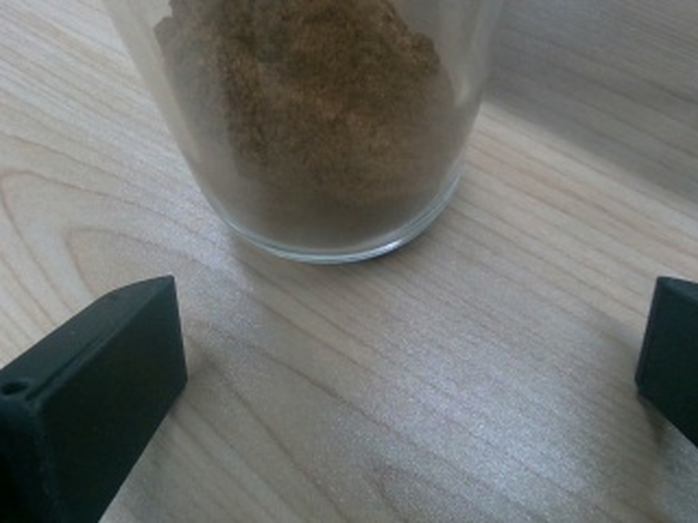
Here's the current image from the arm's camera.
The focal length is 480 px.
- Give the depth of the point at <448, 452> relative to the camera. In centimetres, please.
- Roughly 7.6 centimetres.
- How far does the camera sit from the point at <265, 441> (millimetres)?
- 78 millimetres from the camera.
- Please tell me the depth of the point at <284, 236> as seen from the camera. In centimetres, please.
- 8.3 centimetres from the camera.
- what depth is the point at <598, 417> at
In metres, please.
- 0.077 metres.
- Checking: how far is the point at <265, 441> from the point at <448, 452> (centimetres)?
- It comes to 3.0 centimetres.
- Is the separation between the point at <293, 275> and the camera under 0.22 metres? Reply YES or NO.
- YES
